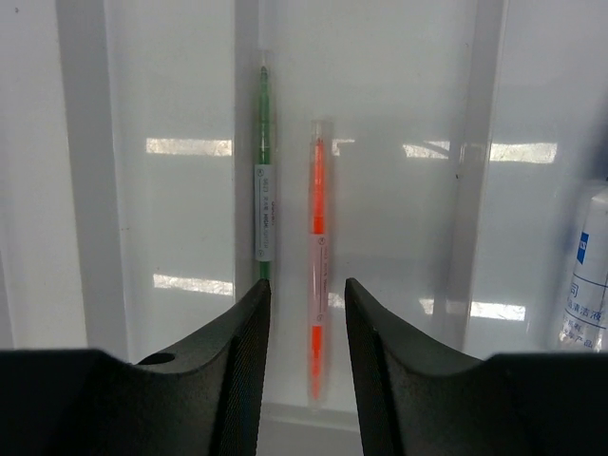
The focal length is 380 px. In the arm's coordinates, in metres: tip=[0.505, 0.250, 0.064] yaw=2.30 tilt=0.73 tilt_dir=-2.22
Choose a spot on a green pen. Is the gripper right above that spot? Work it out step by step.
Green pen: pixel (264, 189)
Going straight down, the gripper lands at: (322, 256)
Gap right in the picture ≈ -0.028 m
Gap up in the picture ≈ 0.033 m
Picture right, in the arm's axes = (cos(yaw), sin(yaw)) = (cos(2.30), sin(2.30)) = (-0.666, 0.746)
Picture up, in the arm's axes = (-sin(yaw), cos(yaw)) = (-0.746, -0.666)
Move = gap right * picture right + gap up * picture up = -0.028 * (-0.666, 0.746) + 0.033 * (-0.746, -0.666) = (-0.006, -0.043) m
New position = tip + move = (0.505, 0.250) + (-0.006, -0.043) = (0.499, 0.207) m
Length of the move = sqrt((-0.006)^2 + (-0.043)^2) = 0.043 m
Lined up (within 0.02 m)? 0.043 >= 0.02, so no
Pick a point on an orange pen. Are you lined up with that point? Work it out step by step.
Orange pen: pixel (317, 218)
Going straight down, the gripper lands at: (322, 256)
Gap right in the picture ≈ -0.002 m
Gap up in the picture ≈ 0.018 m
Picture right, in the arm's axes = (cos(yaw), sin(yaw)) = (cos(2.30), sin(2.30)) = (-0.666, 0.746)
Picture up, in the arm's axes = (-sin(yaw), cos(yaw)) = (-0.746, -0.666)
Move = gap right * picture right + gap up * picture up = -0.002 * (-0.666, 0.746) + 0.018 * (-0.746, -0.666) = (-0.012, -0.013) m
New position = tip + move = (0.505, 0.250) + (-0.012, -0.013) = (0.493, 0.237) m
Length of the move = sqrt((-0.012)^2 + (-0.013)^2) = 0.018 m
Lined up (within 0.02 m)? 0.018 < 0.02, so yes
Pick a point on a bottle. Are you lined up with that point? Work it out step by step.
Bottle: pixel (584, 275)
Going straight down, the gripper lands at: (322, 256)
Gap right in the picture ≈ 0.120 m
Gap up in the picture ≈ -0.004 m
Picture right, in the arm's axes = (cos(yaw), sin(yaw)) = (cos(2.30), sin(2.30)) = (-0.666, 0.746)
Picture up, in the arm's axes = (-sin(yaw), cos(yaw)) = (-0.746, -0.666)
Move = gap right * picture right + gap up * picture up = 0.120 * (-0.666, 0.746) + (-0.004) * (-0.746, -0.666) = (-0.077, 0.092) m
New position = tip + move = (0.505, 0.250) + (-0.077, 0.092) = (0.428, 0.342) m
Length of the move = sqrt((-0.077)^2 + 0.092^2) = 0.120 m
Lined up (within 0.02 m)? 0.120 >= 0.02, so no
